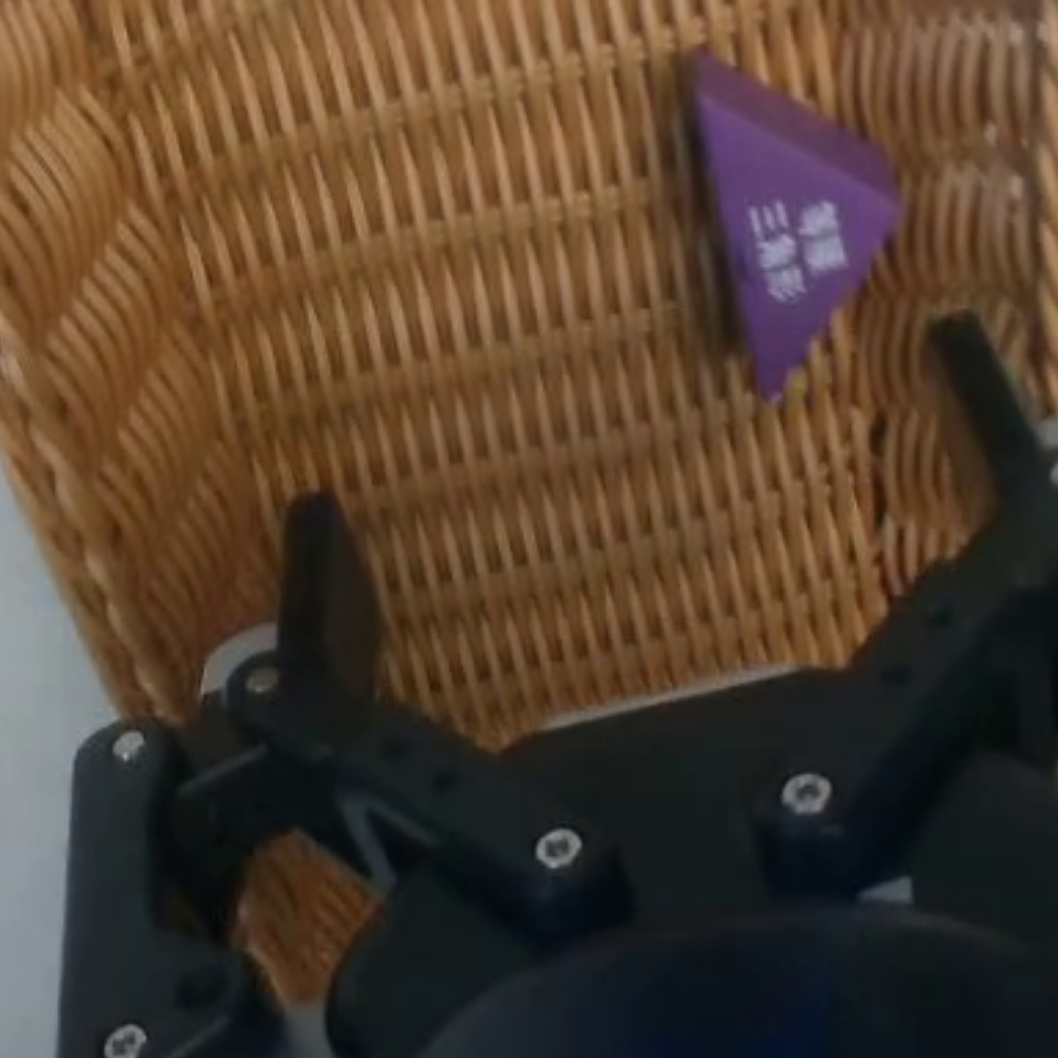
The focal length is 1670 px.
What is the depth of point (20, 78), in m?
0.283
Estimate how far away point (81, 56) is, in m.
0.302
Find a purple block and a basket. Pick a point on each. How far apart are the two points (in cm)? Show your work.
Purple block: pixel (805, 191), depth ≈ 30.5 cm
Basket: pixel (254, 254), depth ≈ 32.4 cm
Gap across the image ≈ 10.2 cm
Depth gap = 32.4 - 30.5 = 1.9 cm
Straight-line distance = sqrt(gap across the image^2 + depth gap^2) = sqrt(10.2^2 + 1.9^2) = 10.4 cm
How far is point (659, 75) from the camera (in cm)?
31.1
